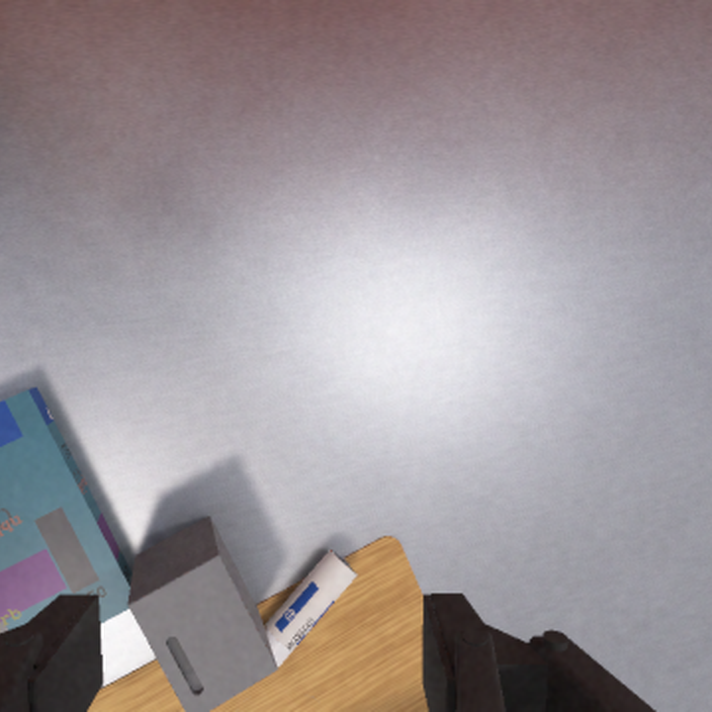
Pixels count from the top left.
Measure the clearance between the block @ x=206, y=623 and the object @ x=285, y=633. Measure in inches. 0.2 in.
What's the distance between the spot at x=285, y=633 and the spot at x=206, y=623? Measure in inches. 2.9 in.
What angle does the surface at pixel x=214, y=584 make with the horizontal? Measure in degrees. 0°.
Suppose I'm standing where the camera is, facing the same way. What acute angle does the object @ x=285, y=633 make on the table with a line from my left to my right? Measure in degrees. 46°.
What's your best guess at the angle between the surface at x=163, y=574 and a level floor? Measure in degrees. 89°.
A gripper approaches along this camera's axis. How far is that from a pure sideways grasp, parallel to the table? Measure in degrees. 73°.
